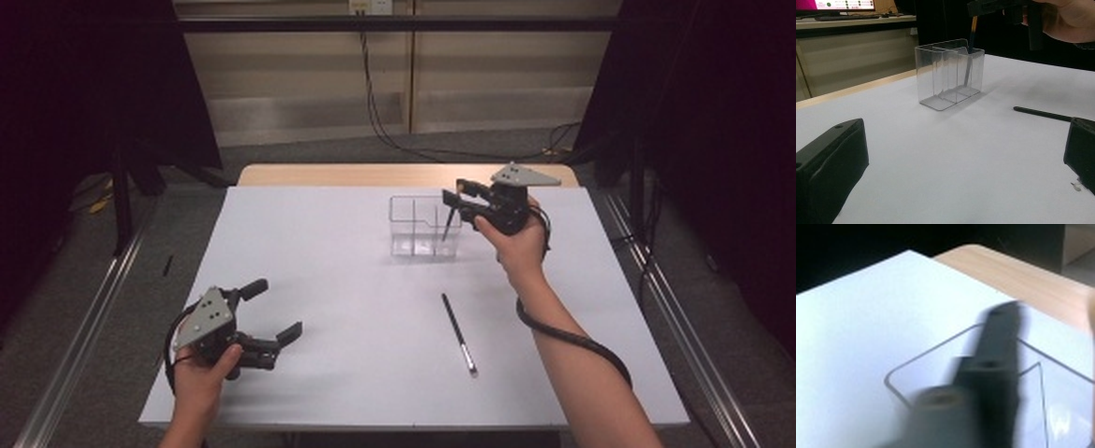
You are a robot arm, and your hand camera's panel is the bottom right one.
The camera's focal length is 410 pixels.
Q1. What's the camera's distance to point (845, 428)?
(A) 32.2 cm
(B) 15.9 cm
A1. A

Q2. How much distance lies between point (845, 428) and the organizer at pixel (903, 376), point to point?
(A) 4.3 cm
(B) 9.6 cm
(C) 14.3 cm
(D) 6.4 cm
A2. C

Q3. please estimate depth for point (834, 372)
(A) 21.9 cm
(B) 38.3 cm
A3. B

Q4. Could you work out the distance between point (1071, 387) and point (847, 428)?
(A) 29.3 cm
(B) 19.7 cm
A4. B

